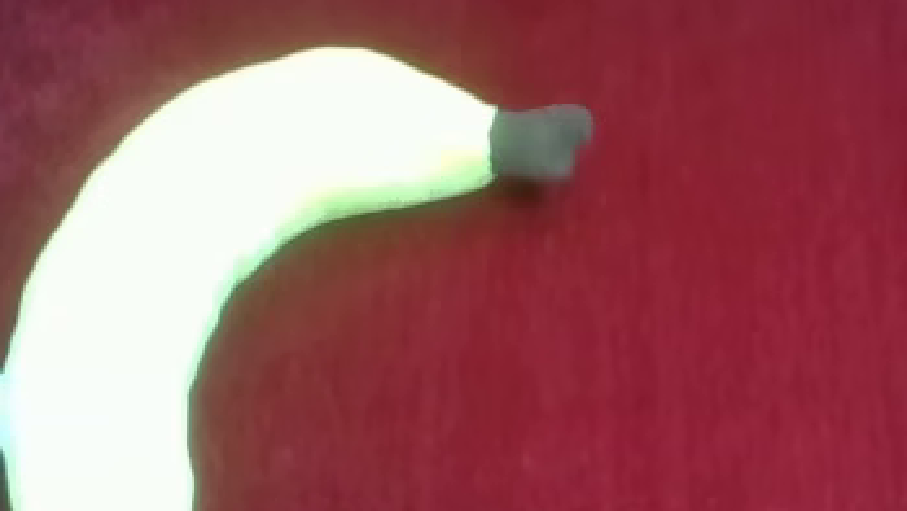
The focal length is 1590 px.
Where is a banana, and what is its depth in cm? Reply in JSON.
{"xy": [286, 146], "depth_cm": 41.2}
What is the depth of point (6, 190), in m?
0.436
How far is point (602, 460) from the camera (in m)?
0.390
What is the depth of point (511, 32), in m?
0.467
